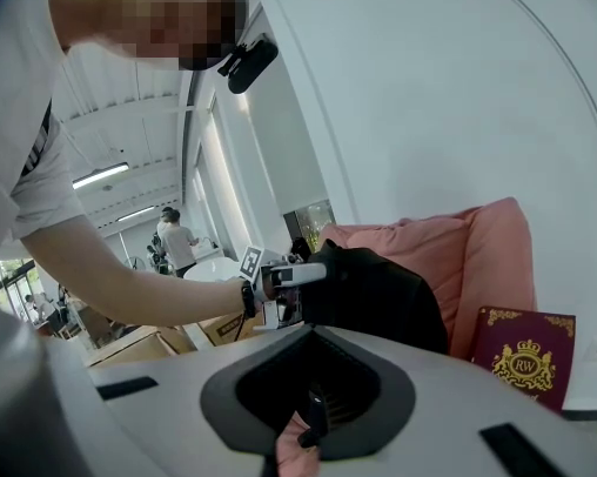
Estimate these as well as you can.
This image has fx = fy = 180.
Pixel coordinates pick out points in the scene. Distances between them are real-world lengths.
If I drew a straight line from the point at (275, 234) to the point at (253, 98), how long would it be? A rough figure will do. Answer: 113 centimetres
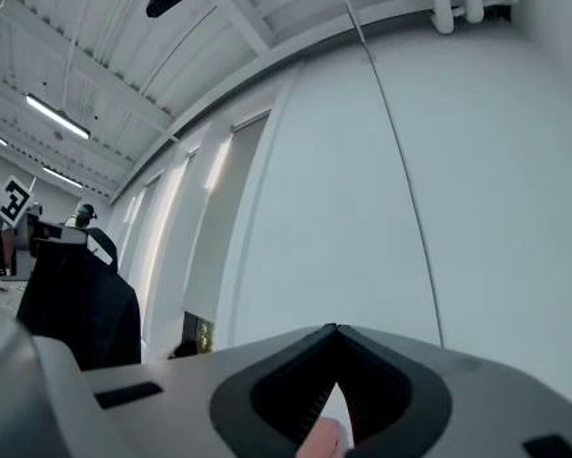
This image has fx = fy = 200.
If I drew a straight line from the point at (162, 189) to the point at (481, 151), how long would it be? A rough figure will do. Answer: 282 centimetres
